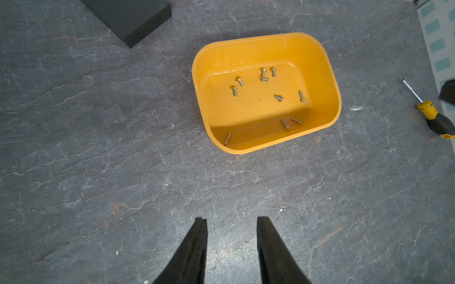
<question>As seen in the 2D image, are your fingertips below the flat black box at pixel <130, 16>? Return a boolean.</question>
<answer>true</answer>
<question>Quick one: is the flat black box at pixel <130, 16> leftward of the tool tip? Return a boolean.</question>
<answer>true</answer>
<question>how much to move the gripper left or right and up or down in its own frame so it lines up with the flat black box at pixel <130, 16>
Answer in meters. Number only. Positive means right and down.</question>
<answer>(-0.160, -0.136)</answer>
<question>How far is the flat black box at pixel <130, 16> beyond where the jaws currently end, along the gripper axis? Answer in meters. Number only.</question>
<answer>0.251</answer>
